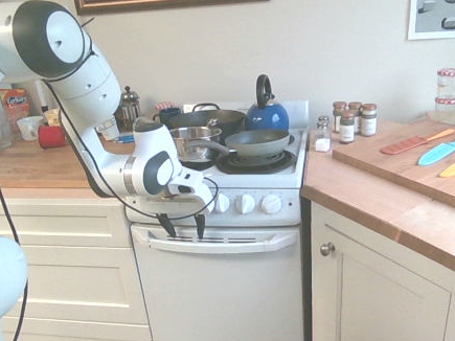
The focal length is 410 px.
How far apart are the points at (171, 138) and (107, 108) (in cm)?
24.4
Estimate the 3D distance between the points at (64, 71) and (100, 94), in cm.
13.7
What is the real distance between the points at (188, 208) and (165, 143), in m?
0.19
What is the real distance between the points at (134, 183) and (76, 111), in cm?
21.1
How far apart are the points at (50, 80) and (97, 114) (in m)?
0.09
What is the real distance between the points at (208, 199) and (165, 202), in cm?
11.7
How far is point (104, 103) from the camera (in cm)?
71.3
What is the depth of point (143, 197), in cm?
106.2
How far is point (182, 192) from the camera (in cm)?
99.9
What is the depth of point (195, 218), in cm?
106.6
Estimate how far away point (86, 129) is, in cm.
76.6
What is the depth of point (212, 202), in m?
1.04
